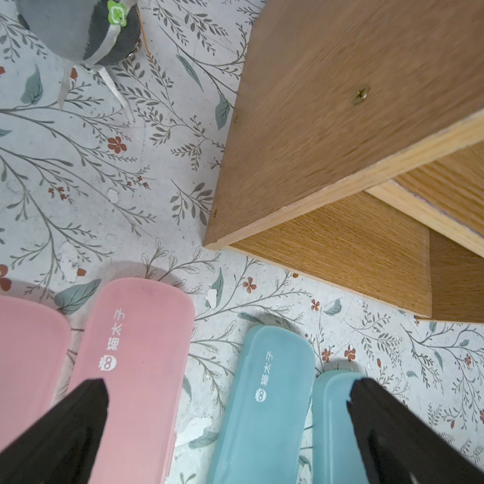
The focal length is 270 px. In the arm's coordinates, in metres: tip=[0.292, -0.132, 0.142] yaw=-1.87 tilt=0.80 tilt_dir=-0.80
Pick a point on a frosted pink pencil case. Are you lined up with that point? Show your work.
Frosted pink pencil case: at (134, 347)
Where the gripper would land, going straight down: (165, 346)
Error right in the image ≈ -0.020 m
Error up in the image ≈ 0.001 m
Image right, in the arm's axes = (cos(yaw), sin(yaw)) = (cos(-1.87), sin(-1.87)) = (-0.295, -0.956)
Image up, in the arm's axes = (-sin(yaw), cos(yaw)) = (0.956, -0.295)
Move = error right · image right + error up · image up = -0.020 · (-0.295, -0.956) + 0.001 · (0.956, -0.295) = (0.007, 0.019) m
Goal = tip + move = (0.292, -0.132) + (0.007, 0.019) = (0.299, -0.113) m
Distance to move = √(0.007² + 0.019²) = 0.02025 m
Lined up (within 0.02 m)? 0.02025 ≥ 0.02, so no
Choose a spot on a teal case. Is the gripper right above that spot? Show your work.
Teal case: at (261, 434)
Where the gripper would land, going straight down: (165, 346)
Error right in the image ≈ 0.089 m
Error up in the image ≈ -0.075 m
Image right, in the arm's axes = (cos(yaw), sin(yaw)) = (cos(-1.87), sin(-1.87)) = (-0.295, -0.956)
Image up, in the arm's axes = (-sin(yaw), cos(yaw)) = (0.956, -0.295)
Move = error right · image right + error up · image up = 0.089 · (-0.295, -0.956) + (-0.075) · (0.956, -0.295) = (-0.098, -0.063) m
Goal = tip + move = (0.292, -0.132) + (-0.098, -0.063) = (0.194, -0.195) m
Distance to move = √((-0.098)² + (-0.063)²) = 0.117 m
Lined up (within 0.02 m)? 0.117 ≥ 0.02, so no
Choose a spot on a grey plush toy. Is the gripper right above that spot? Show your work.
Grey plush toy: at (89, 31)
Where the gripper would land, going straight down: (165, 346)
Error right in the image ≈ -0.067 m
Error up in the image ≈ 0.197 m
Image right, in the arm's axes = (cos(yaw), sin(yaw)) = (cos(-1.87), sin(-1.87)) = (-0.295, -0.956)
Image up, in the arm's axes = (-sin(yaw), cos(yaw)) = (0.956, -0.295)
Move = error right · image right + error up · image up = -0.067 · (-0.295, -0.956) + 0.197 · (0.956, -0.295) = (0.208, 0.006) m
Goal = tip + move = (0.292, -0.132) + (0.208, 0.006) = (0.500, -0.126) m
Distance to move = √(0.208² + 0.006²) = 0.208 m
Lined up (within 0.02 m)? 0.208 ≥ 0.02, so no
